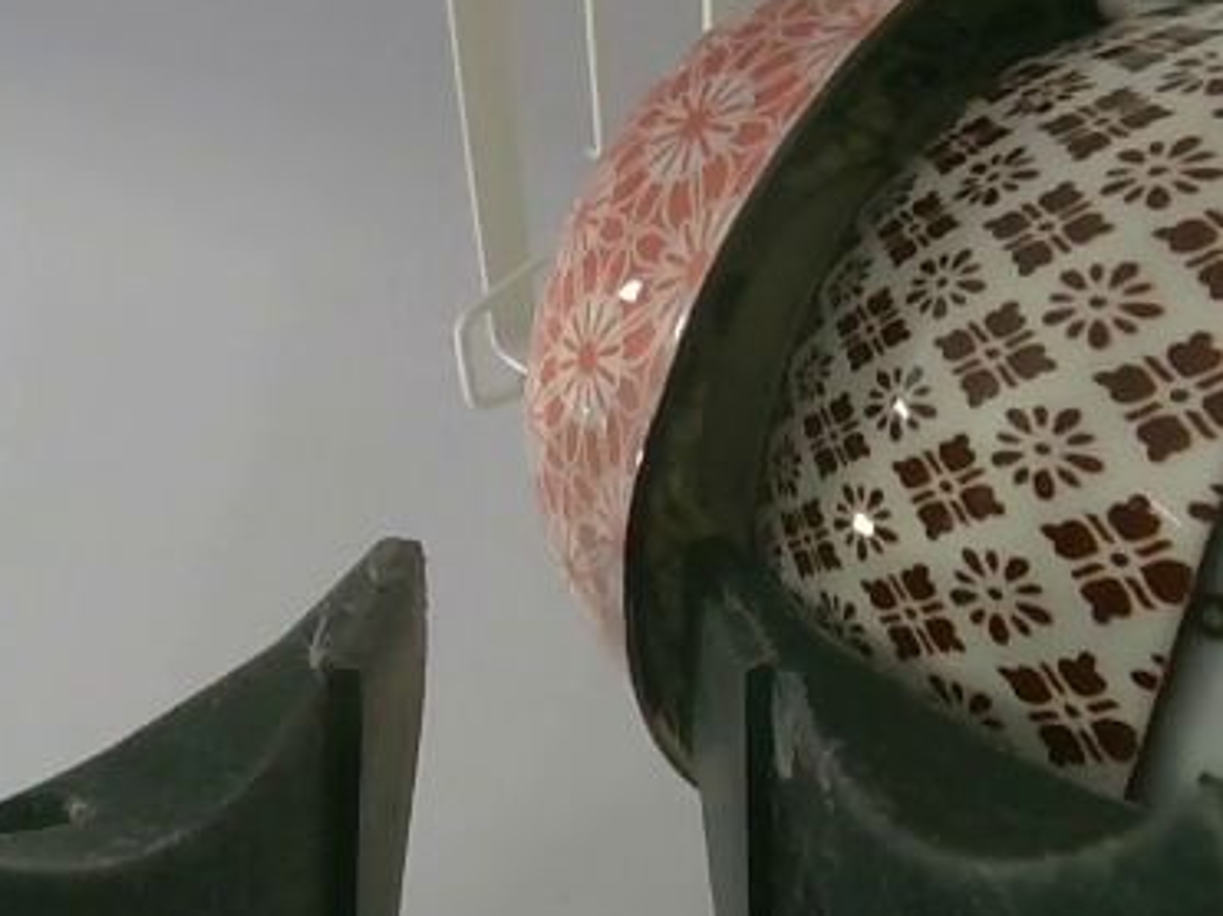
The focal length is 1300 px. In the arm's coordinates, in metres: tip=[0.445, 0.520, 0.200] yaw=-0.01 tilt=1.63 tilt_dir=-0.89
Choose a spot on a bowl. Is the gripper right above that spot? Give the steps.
Bowl: pixel (1040, 350)
Where the gripper would land: (561, 563)
Gap right in the image ~ -0.044 m (measured in the arm's xy plane; from this camera angle, the point appears right of the landing spot)
Gap up in the image ~ -0.022 m (measured in the arm's xy plane; from this camera angle, the point appears above the landing spot)
Image right, in the arm's axes = (cos(yaw), sin(yaw)) = (cos(-0.01), sin(-0.01)) = (1.000, -0.010)
Image up, in the arm's axes = (-sin(yaw), cos(yaw)) = (0.010, 1.000)
Move = gap right * image right + gap up * image up = -0.044 * (1.000, -0.010) + (-0.022) * (0.010, 1.000) = (-0.044, -0.022) m
Goal = tip + move = (0.445, 0.520) + (-0.044, -0.022) = (0.401, 0.498) m
Distance to move = sqrt((-0.044)**2 + (-0.022)**2) = 0.049 m
Lined up (within 0.02 m)? 0.049 >= 0.02, so no
